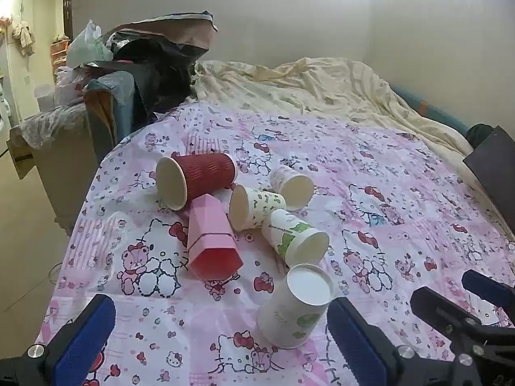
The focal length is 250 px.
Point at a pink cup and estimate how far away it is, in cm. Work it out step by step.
Pixel: (215, 259)
Opposite edges: (188, 245), (231, 231)
Size in pixels = √((231 - 188)² + (245 - 231)²) = 45 px
Actual size ≈ 5.8 cm
Distance from the camera = focal length · actual size / size in pixels = 250 · 5.8 / 45 = 32.2 cm
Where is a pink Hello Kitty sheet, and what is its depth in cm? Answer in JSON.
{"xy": [186, 377], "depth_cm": 21.5}
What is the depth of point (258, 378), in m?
0.223
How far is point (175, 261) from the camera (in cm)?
33.3
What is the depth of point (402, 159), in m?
0.656
